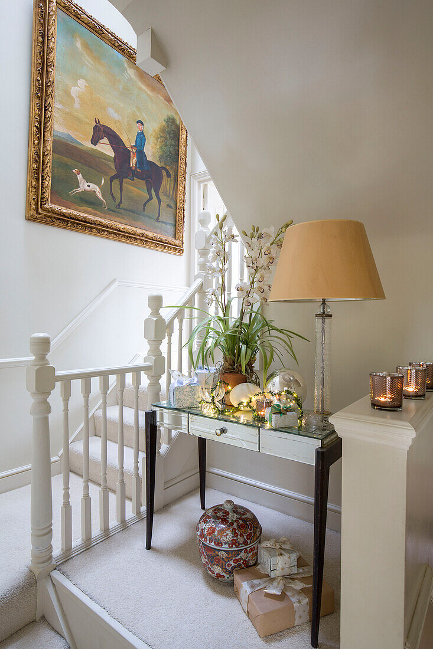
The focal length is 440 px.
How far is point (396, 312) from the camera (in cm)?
207.1
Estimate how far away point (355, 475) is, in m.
1.376
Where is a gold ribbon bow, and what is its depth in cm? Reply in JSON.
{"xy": [279, 588], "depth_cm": 172.4}
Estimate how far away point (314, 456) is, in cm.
162.6
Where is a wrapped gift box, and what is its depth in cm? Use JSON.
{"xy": [283, 603], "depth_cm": 168.8}
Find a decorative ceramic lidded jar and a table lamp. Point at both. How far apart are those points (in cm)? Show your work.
Decorative ceramic lidded jar: pixel (227, 539), depth ≈ 188.5 cm
Table lamp: pixel (324, 281), depth ≈ 155.4 cm
Offset across the image ≈ 113.0 cm
Depth offset = 188.5 − 155.4 = 33.1 cm
Distance = √(offset across the image² + depth offset²) = √(113.0² + 33.1²) = 117.7 cm
